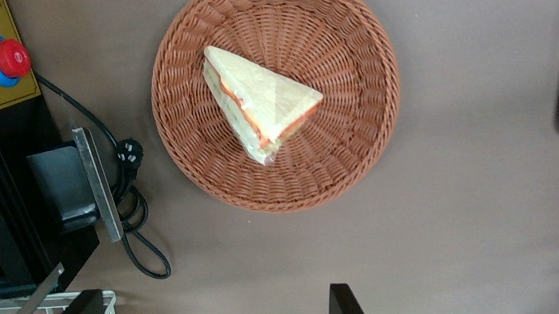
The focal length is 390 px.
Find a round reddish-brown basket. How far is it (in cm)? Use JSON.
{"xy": [294, 21], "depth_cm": 47.0}
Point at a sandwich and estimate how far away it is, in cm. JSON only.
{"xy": [265, 105], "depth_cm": 41.6}
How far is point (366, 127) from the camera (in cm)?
49.4
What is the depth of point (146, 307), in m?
0.639
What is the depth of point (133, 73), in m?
0.506
